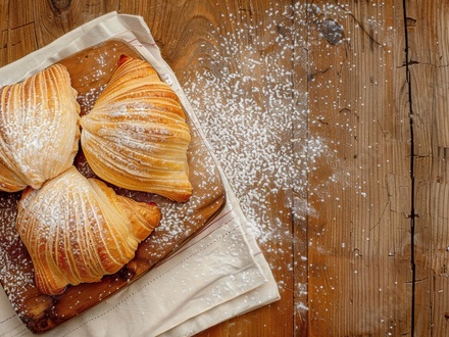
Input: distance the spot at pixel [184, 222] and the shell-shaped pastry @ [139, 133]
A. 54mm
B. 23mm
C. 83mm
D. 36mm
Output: C
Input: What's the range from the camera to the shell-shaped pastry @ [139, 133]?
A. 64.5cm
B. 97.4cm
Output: A
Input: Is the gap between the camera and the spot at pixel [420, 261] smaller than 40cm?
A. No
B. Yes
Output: A
